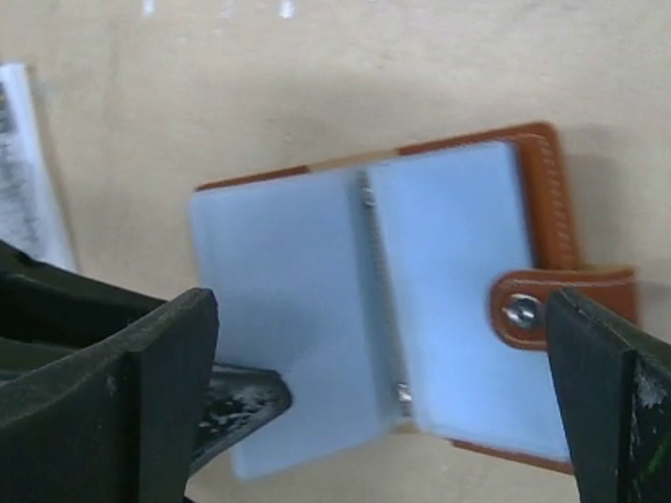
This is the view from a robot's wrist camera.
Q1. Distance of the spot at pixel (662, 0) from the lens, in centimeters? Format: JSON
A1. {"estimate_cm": 16.4}

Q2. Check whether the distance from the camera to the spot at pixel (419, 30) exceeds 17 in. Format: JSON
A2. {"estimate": false}

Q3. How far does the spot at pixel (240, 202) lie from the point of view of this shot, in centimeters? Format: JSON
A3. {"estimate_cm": 21.0}

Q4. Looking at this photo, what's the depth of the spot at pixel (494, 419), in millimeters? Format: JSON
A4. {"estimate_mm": 197}

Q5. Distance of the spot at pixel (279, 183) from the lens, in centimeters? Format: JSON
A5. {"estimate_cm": 20.9}

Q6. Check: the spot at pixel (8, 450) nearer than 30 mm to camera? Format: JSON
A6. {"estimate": false}

